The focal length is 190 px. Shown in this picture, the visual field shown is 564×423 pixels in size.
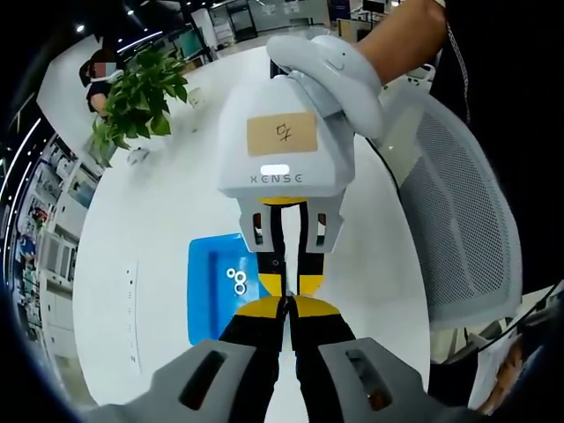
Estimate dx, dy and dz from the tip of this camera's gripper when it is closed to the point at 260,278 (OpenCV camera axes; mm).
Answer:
(-27, 2, 46)

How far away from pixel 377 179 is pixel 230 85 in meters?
0.738

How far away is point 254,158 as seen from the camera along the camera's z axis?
6.6cm

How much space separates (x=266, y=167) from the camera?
6.6cm

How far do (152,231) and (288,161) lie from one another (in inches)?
17.24

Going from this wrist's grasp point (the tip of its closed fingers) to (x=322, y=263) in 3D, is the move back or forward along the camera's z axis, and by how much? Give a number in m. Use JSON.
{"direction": "forward", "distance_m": 0.038}

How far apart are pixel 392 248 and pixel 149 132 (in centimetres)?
63.6

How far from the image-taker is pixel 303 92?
0.063 meters

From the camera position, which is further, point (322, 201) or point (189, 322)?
point (189, 322)

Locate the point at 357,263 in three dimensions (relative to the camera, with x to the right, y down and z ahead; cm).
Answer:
(10.7, 7.8, 26.1)

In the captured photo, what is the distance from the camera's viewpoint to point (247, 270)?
0.282 m

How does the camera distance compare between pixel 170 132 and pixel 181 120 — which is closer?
pixel 170 132

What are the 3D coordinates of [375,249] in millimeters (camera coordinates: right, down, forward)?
(139, 59, 264)

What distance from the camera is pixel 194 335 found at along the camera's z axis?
7.86 inches

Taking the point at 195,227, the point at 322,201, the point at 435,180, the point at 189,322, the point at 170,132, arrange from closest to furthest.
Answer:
the point at 322,201 < the point at 189,322 < the point at 435,180 < the point at 195,227 < the point at 170,132

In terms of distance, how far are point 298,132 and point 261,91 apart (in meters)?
0.026

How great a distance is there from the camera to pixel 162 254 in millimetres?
326

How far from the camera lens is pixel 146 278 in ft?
0.997

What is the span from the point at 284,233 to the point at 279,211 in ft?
0.500

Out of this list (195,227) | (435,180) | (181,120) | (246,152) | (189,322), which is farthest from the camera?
(181,120)

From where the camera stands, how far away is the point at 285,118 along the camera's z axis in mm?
63

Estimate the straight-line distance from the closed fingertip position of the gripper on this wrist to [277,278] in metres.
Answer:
0.046

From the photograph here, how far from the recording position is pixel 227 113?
68 millimetres

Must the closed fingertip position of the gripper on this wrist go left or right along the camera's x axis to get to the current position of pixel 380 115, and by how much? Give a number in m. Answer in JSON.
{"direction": "right", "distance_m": 0.033}

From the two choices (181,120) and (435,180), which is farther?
(181,120)

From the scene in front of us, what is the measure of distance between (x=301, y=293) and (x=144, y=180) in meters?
0.585

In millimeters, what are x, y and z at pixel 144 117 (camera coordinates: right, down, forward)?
(-405, -268, 363)
